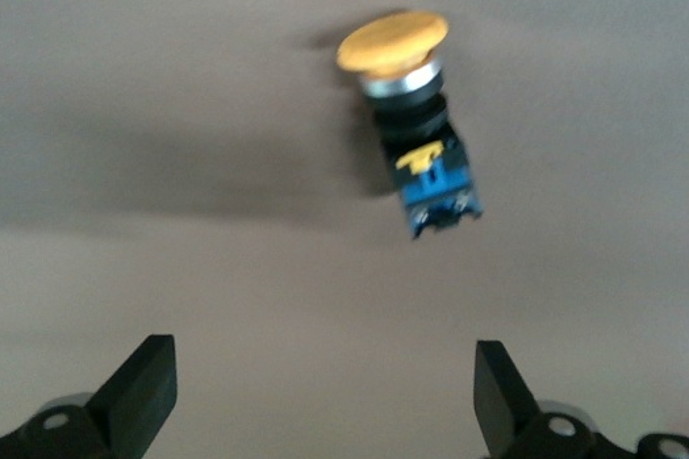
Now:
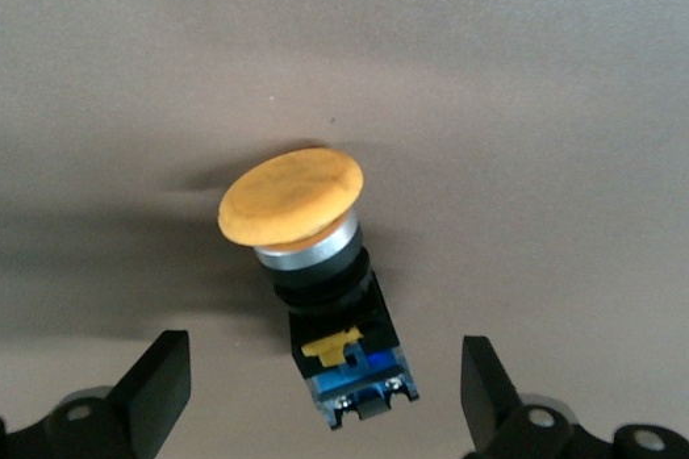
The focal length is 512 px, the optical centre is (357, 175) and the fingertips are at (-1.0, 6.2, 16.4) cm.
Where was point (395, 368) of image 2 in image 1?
[464, 187]
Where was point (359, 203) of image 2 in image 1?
[443, 48]
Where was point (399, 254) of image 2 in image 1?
[466, 111]
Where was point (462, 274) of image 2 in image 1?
[518, 134]
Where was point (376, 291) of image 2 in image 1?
[451, 125]
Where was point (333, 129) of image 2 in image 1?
[422, 0]
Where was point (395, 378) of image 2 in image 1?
[464, 198]
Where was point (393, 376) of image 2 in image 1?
[463, 195]
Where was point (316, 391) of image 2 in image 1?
[403, 202]
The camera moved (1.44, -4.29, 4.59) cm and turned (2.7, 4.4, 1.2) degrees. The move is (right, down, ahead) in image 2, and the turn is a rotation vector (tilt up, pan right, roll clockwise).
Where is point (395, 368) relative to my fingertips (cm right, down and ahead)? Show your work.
In image 1: (464, 187)
Lens distortion: small
Corrected for the turn = (464, 187) rotated by (-2.7, -4.4, -1.2) degrees = (424, 209)
Parallax in y = 209 - 368 = -159 px
Pixels from centre = 209 - 175 = 34 px
Depth = (focal length * move down - pixels from centre * move ahead) / parallax = (512 * (-4.29) - 34 * 4.59) / (-159) = (-2196.48 - 156.06) / (-159) = -2352.54 / (-159) = 14.8 cm
Right of the camera = (x - centre x) * depth / focal length = (395 - 357) * 14.8 / 512 = 1.1 cm
Down from the camera = (y - centre y) * depth / focal length = (368 - 175) * 14.8 / 512 = 5.6 cm
From the fingertips = (right, down, depth) - fingertips = (1.1, 5.6, 14.8) - (-1.0, 6.2, 16.4) = (2.1, -0.6, -1.6) cm
Would the fingertips close on that exact spot? maybe
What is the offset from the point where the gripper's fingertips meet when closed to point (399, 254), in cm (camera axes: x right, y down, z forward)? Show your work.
In image 1: (466, 111)
Lens distortion: small
Corrected for the turn = (466, 111) rotated by (-2.7, -4.4, -1.2) degrees = (424, 134)
Parallax in y = 134 - 254 = -120 px
Pixels from centre = 134 - 175 = -41 px
Depth = (focal length * move down - pixels from centre * move ahead) / parallax = (512 * (-4.29) - (-41) * 4.59) / (-120) = (-2196.48 - (-188.19)) / (-120) = -2008.29 / (-120) = 16.7 cm
Right of the camera = (x - centre x) * depth / focal length = (399 - 357) * 16.7 / 512 = 1.4 cm
Down from the camera = (y - centre y) * depth / focal length = (254 - 175) * 16.7 / 512 = 2.6 cm
From the fingertips = (right, down, depth) - fingertips = (1.4, 2.6, 16.7) - (-1.0, 6.2, 16.4) = (2.4, -3.6, 0.3) cm
Would the fingertips close on that exact spot? no
